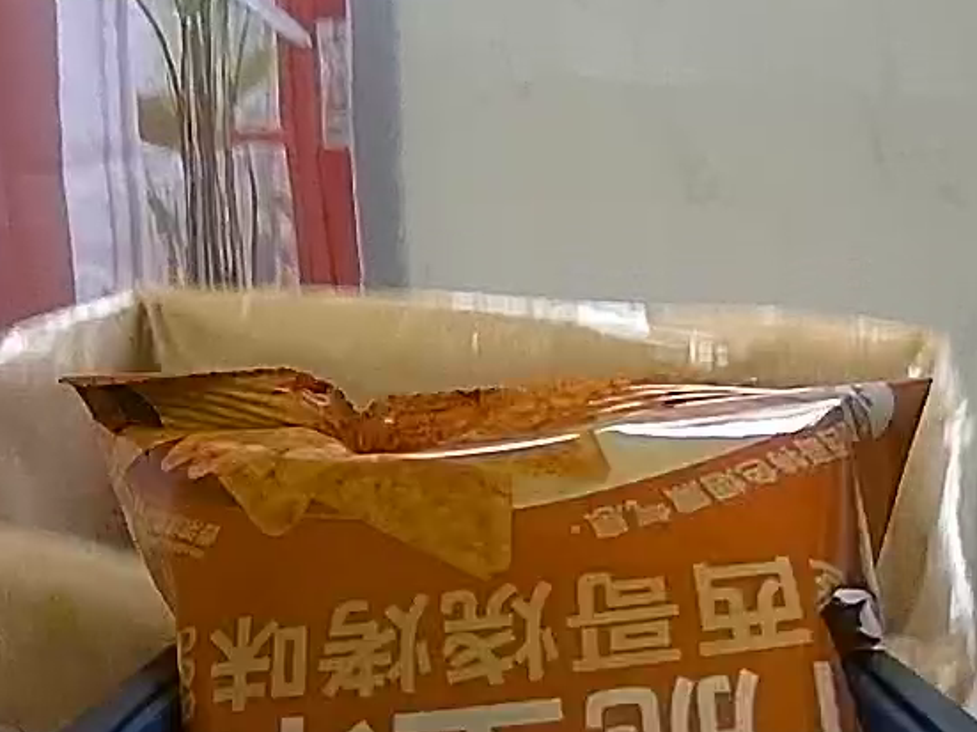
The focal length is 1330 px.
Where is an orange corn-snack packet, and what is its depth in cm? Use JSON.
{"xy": [495, 647], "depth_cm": 11.8}
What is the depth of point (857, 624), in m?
0.122
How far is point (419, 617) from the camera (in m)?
0.119
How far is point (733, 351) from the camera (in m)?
0.418
